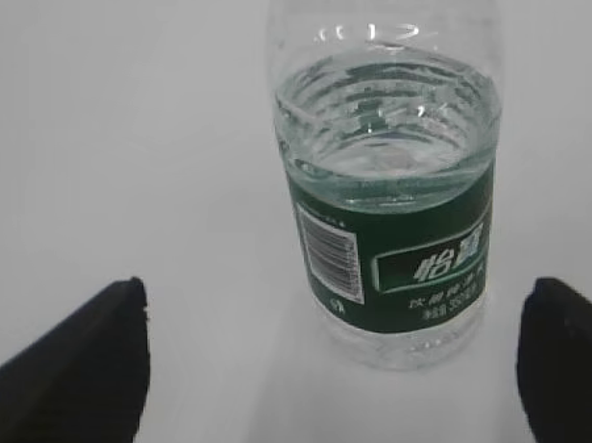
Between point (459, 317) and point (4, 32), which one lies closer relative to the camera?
point (459, 317)

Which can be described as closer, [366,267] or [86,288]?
[366,267]

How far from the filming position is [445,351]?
0.660ft

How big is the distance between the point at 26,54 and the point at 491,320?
0.32 metres

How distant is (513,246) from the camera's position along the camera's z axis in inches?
9.32

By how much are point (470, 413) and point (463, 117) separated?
9.4cm

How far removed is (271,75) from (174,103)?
53mm

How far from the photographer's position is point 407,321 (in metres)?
0.18

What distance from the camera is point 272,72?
0.35 m

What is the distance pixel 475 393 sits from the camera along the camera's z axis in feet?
0.65

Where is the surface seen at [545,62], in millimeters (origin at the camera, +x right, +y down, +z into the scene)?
(128, -82, 322)

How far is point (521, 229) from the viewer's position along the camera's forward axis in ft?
0.80

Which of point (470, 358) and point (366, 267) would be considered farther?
point (470, 358)

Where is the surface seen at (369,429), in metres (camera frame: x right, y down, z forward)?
(0.022, 0.061, 0.195)

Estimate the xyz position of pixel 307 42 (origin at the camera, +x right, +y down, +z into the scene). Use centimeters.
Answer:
(0.6, -10.3, 36.7)

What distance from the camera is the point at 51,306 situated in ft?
0.81

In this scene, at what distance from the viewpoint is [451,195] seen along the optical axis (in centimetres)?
15.1

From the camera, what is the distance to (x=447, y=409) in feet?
0.64

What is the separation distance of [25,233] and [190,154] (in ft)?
0.25

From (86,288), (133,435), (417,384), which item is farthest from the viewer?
(86,288)

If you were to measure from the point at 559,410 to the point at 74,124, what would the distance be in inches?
11.40

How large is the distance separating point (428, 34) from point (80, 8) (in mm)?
238

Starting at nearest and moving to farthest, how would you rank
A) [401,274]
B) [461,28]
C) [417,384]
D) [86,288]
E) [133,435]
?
1. [133,435]
2. [401,274]
3. [417,384]
4. [86,288]
5. [461,28]
